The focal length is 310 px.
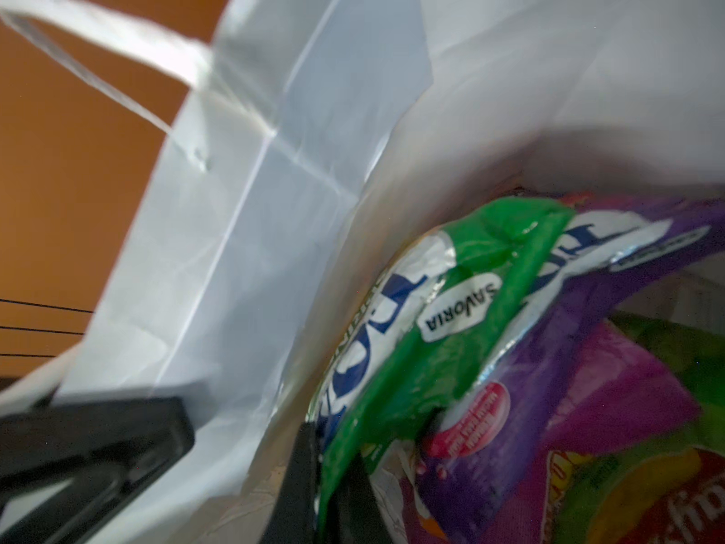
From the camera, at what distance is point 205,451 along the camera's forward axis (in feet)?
0.269

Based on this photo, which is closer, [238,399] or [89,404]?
[89,404]

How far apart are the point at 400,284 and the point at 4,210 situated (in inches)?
18.72

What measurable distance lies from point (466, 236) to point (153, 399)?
0.264 feet

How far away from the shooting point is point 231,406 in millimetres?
82

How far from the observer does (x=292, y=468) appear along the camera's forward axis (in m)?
0.073

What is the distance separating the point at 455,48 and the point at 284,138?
0.051m

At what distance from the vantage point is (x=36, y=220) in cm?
32.0

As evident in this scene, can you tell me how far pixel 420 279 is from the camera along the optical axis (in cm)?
8.2

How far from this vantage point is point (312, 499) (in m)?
0.067

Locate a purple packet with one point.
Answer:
(563, 374)

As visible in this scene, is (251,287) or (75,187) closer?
(251,287)

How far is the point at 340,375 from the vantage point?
80mm

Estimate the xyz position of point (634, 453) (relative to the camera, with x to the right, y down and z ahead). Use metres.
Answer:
(0.131, 0.083, 0.170)

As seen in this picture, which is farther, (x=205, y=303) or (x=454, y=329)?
(x=454, y=329)

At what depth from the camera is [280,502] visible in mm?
64

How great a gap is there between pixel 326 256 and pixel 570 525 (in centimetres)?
19.0

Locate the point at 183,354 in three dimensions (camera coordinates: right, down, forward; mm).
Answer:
(-37, 16, 59)
